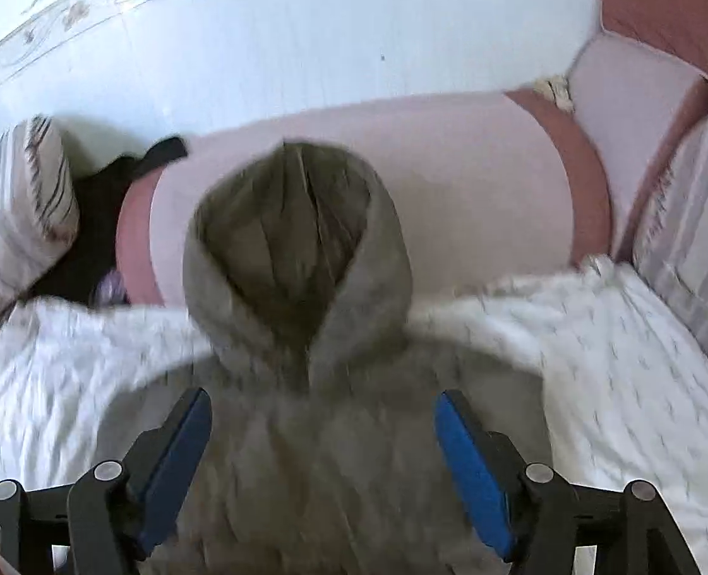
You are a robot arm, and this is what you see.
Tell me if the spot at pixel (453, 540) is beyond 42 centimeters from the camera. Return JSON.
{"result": false}
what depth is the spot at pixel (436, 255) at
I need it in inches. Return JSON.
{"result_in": 20.5}
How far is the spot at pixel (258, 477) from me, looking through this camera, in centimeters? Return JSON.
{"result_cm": 31.4}
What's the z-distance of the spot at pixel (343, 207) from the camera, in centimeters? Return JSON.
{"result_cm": 44.4}
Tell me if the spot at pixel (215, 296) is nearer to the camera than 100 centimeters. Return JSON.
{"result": true}
